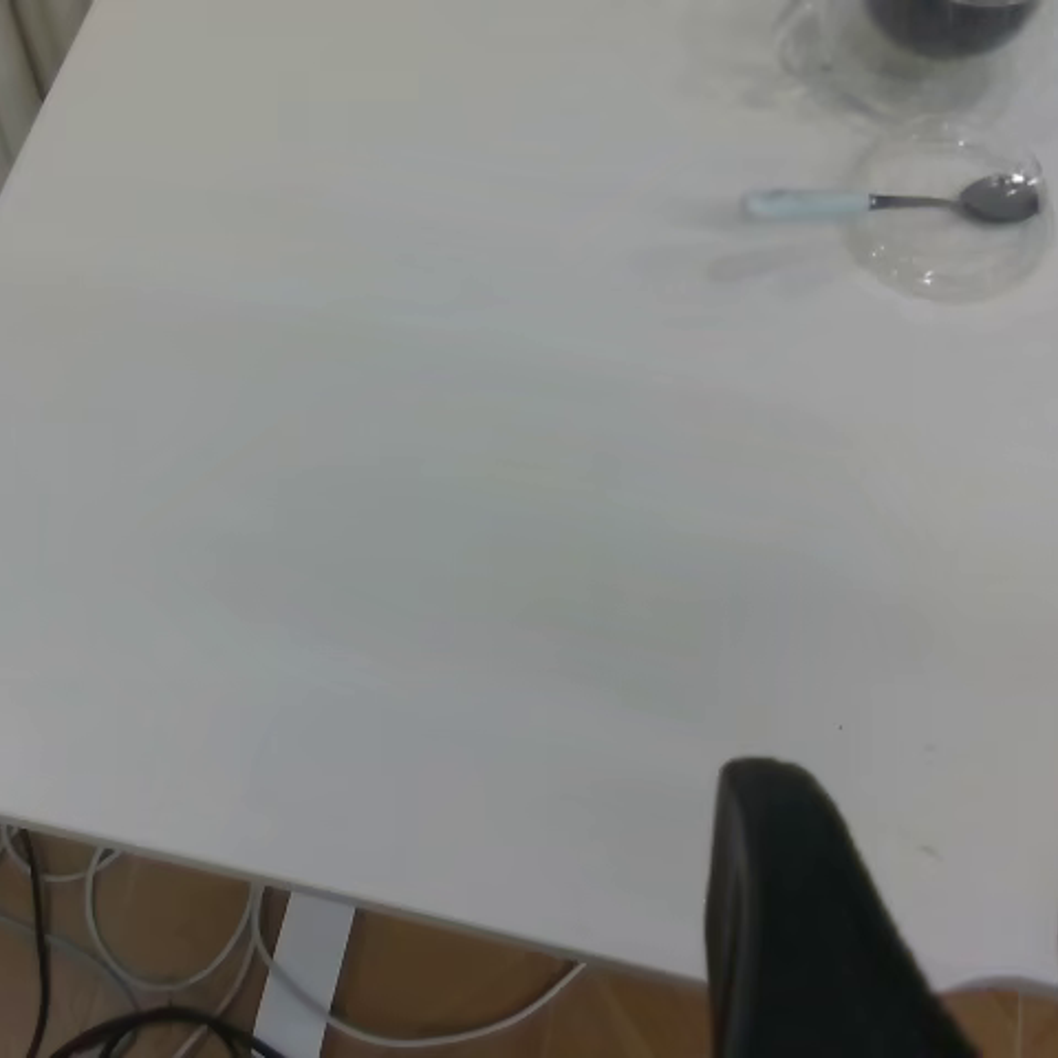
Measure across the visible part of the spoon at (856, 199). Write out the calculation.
Actual span ≈ 12.4 cm
Edges: (743, 199), (1039, 199)
Span in the image = 1039 - 743 = 296 px
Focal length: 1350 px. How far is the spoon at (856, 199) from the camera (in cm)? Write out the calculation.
Depth = focal length * actual span / span in the image = 1350 * 12.4 / 296 = 56.6 cm
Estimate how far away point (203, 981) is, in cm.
132.4
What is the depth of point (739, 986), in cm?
10.5
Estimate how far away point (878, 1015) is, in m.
0.086
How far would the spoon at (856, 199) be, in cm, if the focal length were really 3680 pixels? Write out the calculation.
Depth = focal length * actual span / span in the image = 3680 * 12.4 / 296 = 154.2 cm
